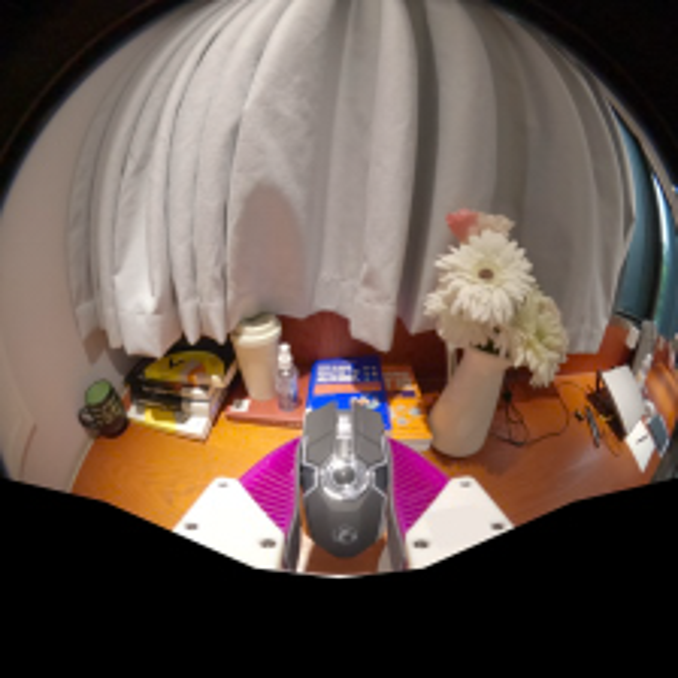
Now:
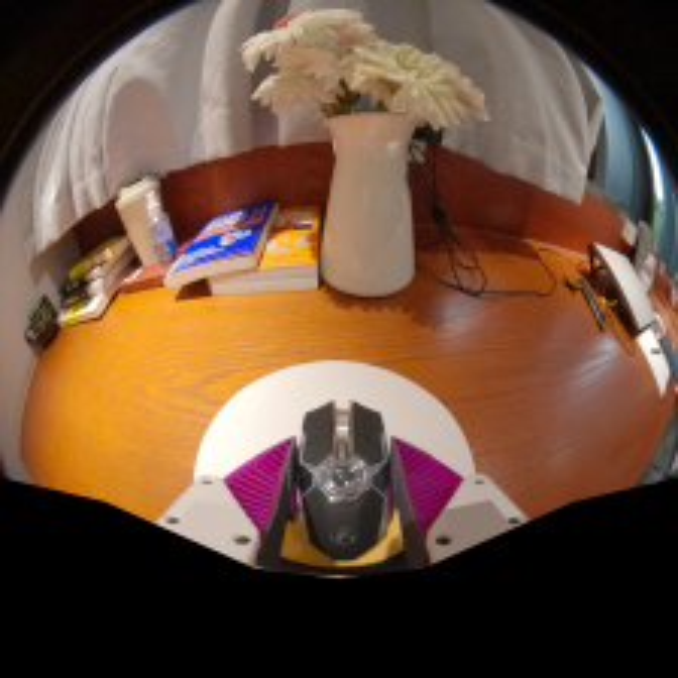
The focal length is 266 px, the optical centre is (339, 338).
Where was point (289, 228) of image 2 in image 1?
[398, 393]
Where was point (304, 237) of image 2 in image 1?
[414, 407]
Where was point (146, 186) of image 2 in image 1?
[274, 331]
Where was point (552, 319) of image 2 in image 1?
[563, 451]
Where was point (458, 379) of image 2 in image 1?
[511, 505]
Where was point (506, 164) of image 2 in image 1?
hidden
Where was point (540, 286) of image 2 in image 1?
[558, 423]
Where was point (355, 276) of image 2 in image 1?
[456, 446]
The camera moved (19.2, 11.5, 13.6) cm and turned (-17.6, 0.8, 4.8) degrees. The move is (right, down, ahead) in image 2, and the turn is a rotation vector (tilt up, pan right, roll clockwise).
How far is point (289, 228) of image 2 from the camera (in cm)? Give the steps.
In image 1: (398, 393)
Lens distortion: too large to triangulate
Estimated depth ~ 38.8 cm
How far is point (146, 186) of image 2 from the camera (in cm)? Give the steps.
In image 1: (274, 331)
Lens distortion: too large to triangulate
Estimated depth ~ 28.3 cm
